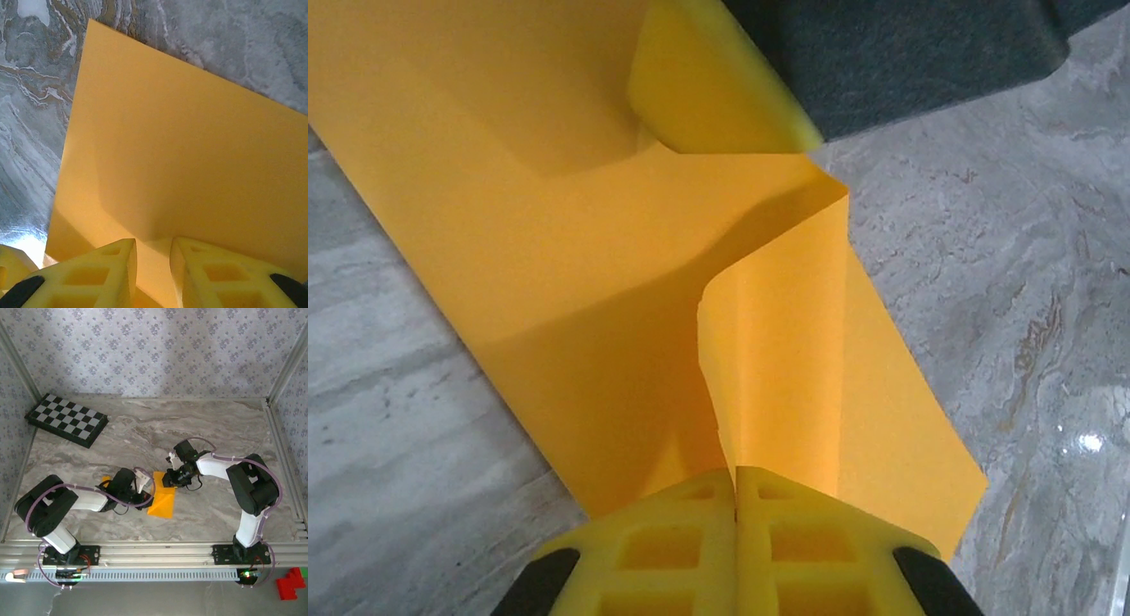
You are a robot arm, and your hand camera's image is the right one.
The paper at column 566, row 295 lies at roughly 9.3 centimeters from the camera.
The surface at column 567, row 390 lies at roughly 9.0 centimeters from the camera.
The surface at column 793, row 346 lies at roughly 11.8 centimeters from the camera.
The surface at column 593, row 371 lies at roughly 9.3 centimeters from the camera.
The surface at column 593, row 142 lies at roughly 10.3 centimeters from the camera.
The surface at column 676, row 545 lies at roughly 7.1 centimeters from the camera.
